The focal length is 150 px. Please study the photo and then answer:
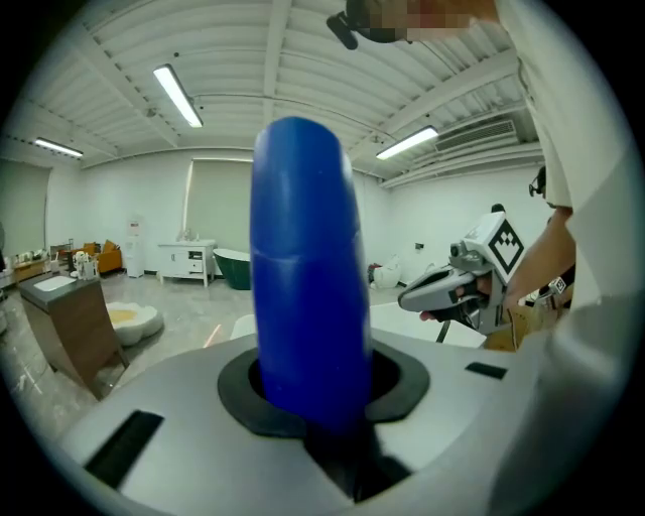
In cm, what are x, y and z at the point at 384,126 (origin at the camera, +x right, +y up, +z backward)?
(104.2, 213.5, -196.6)

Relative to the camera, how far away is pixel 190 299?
1989 millimetres

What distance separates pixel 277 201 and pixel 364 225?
14.334 feet

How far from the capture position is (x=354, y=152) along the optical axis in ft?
9.63

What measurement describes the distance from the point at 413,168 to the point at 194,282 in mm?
5576

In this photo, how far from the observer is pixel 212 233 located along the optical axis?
9.816 feet

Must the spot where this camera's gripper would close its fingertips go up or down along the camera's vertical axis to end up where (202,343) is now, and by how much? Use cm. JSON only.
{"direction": "down", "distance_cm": 89.1}

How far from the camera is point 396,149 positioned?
7.252ft

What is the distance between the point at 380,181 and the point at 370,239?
1757 mm

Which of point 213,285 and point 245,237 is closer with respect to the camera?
point 213,285

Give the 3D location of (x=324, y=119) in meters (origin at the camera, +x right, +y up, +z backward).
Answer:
(0.041, 2.319, -2.085)

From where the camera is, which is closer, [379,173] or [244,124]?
[244,124]

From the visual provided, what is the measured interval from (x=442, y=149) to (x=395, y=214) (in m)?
2.36

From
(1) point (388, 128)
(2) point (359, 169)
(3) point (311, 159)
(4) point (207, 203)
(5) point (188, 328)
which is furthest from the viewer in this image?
(2) point (359, 169)

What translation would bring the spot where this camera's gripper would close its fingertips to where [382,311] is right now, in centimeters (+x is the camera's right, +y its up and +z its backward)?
(54.5, -46.6, -116.8)

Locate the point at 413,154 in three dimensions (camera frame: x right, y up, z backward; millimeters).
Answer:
(2081, 2270, -2756)

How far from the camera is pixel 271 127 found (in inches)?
2.77

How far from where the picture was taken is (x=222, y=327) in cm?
157.7

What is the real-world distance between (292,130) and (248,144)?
149.10 inches

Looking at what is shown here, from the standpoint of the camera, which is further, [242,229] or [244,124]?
[242,229]

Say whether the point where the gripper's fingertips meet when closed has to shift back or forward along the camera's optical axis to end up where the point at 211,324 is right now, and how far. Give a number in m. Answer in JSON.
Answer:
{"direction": "forward", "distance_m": 1.471}

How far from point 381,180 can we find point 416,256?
2.40 m

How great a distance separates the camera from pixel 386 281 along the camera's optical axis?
3.62m

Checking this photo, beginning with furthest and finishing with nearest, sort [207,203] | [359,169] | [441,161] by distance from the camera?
[359,169]
[207,203]
[441,161]

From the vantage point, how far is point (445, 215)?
273.3 cm

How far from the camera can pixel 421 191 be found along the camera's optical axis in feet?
10.78

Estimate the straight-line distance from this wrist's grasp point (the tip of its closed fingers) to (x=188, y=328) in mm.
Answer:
2220
